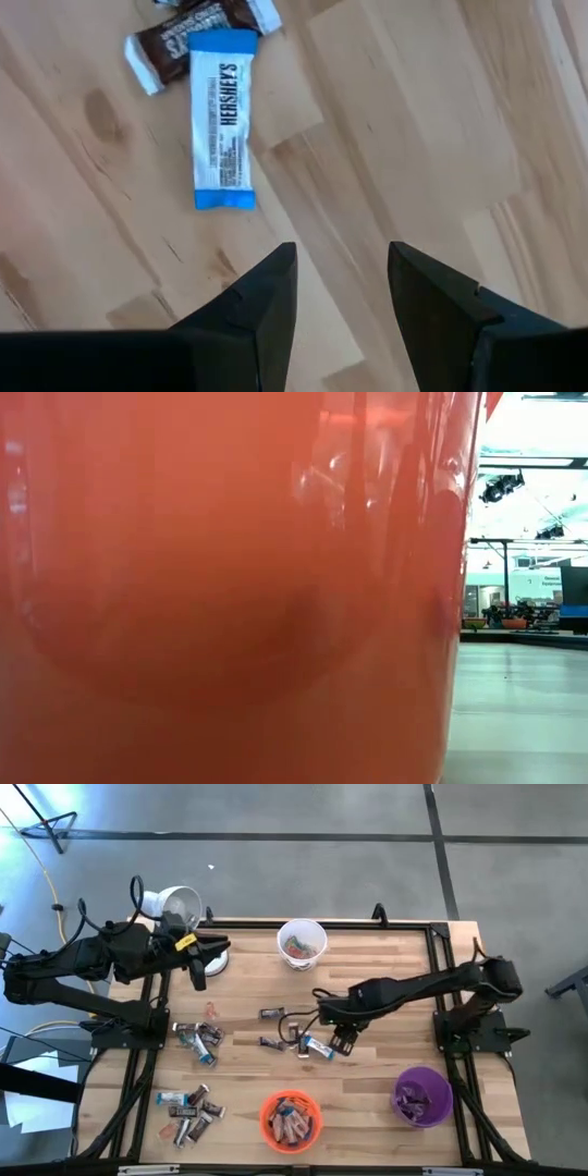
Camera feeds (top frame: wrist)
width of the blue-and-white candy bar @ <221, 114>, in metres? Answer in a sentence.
Edge to edge, the blue-and-white candy bar @ <221, 114> spans 0.028 metres.
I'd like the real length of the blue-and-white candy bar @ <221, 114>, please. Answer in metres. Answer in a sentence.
The span of the blue-and-white candy bar @ <221, 114> along its longest direction is 0.091 metres.
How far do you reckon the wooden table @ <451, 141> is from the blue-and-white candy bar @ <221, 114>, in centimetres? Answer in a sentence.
In the real scene, the wooden table @ <451, 141> and the blue-and-white candy bar @ <221, 114> are separated by 12.6 centimetres, point to point.
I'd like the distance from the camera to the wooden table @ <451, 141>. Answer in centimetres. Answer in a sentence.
The z-distance from the camera to the wooden table @ <451, 141> is 19.7 centimetres.
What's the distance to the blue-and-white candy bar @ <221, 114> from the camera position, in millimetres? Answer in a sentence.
Along the camera's viewing axis, the blue-and-white candy bar @ <221, 114> is 180 millimetres out.
